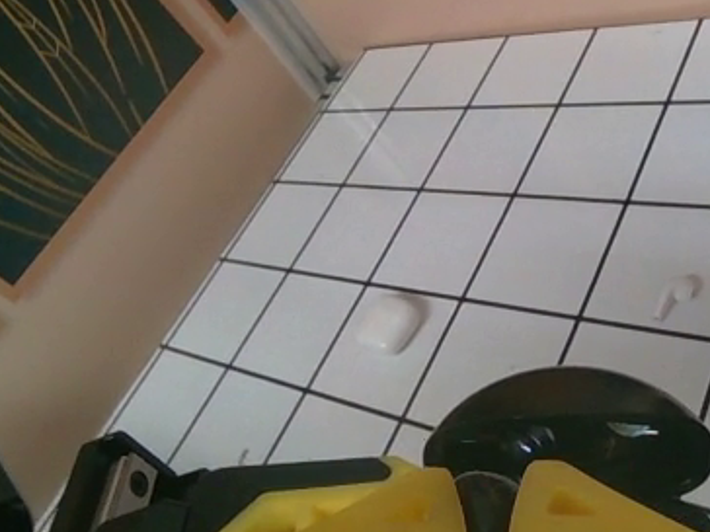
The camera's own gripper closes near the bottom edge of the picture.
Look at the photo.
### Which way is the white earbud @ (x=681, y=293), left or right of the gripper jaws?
right

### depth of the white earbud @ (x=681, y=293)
approx. 19.4 inches

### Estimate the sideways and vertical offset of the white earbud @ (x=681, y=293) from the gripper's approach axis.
5.2 inches right; 7.2 inches down

